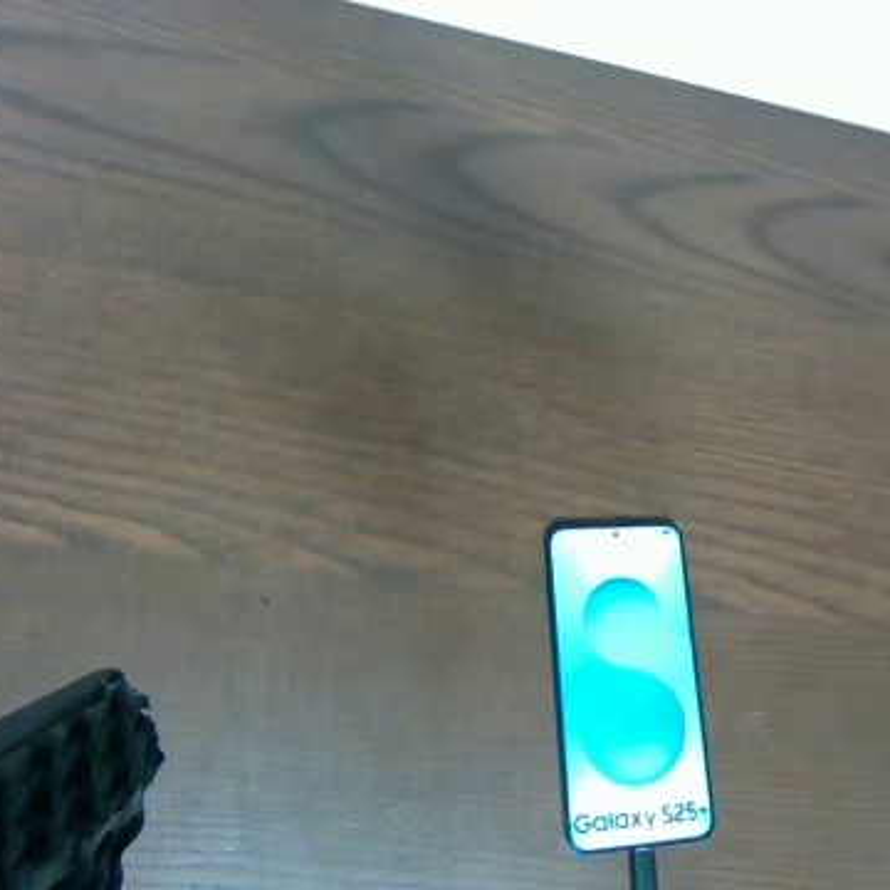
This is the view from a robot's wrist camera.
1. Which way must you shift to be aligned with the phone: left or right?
right
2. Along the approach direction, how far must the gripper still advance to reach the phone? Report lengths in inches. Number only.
9.7
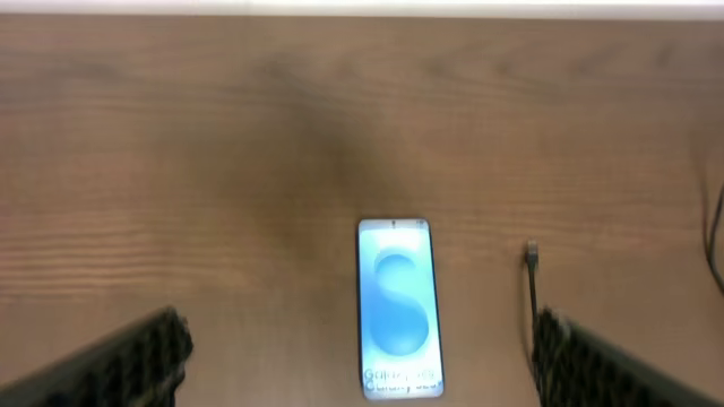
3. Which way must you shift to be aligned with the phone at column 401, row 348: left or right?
right
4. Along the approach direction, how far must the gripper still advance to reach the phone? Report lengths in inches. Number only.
6.8
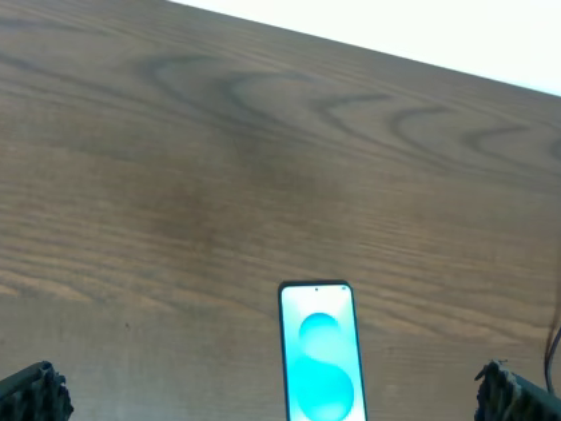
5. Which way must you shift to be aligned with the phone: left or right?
right
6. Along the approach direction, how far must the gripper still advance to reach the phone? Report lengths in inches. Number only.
9.7
